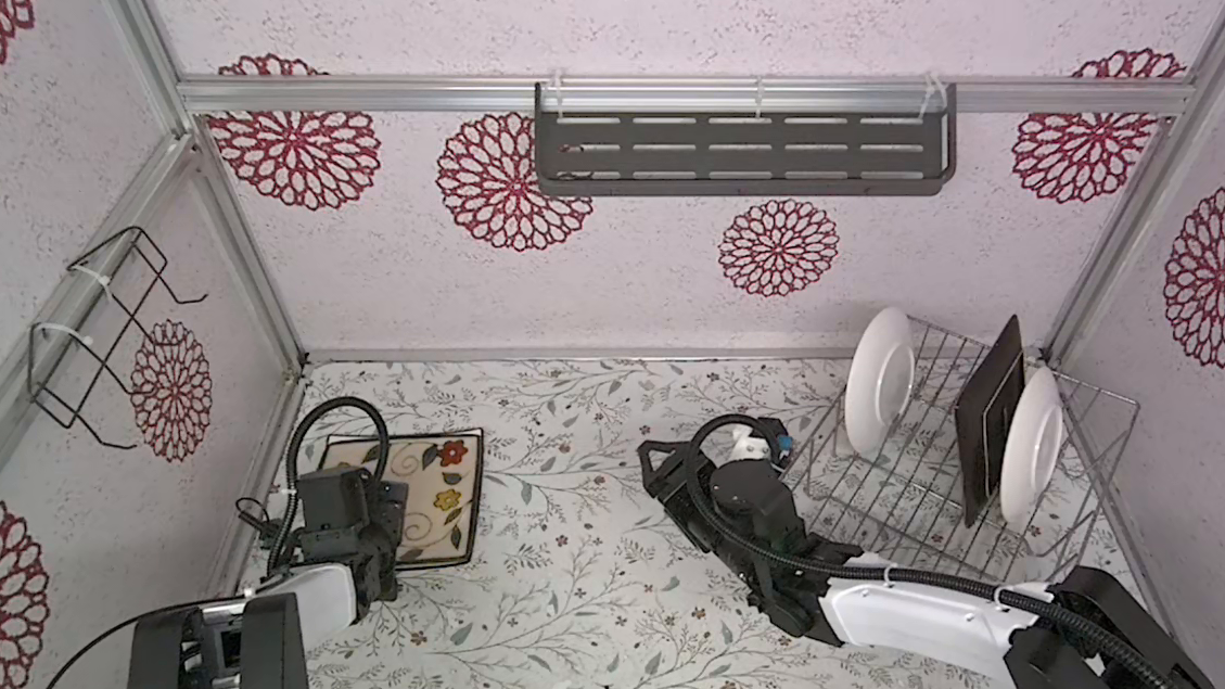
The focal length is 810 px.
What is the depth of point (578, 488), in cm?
108.5
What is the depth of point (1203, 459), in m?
0.978
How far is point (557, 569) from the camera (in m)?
1.004
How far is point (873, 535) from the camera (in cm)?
102.0
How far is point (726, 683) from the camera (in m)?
0.916
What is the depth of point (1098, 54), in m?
0.931
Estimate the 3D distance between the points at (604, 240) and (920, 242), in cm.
44.4
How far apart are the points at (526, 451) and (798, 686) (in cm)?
47.2
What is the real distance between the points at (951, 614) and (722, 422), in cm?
28.1
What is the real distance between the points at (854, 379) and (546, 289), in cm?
46.3
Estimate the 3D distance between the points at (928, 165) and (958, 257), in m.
0.251
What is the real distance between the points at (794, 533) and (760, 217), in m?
0.556
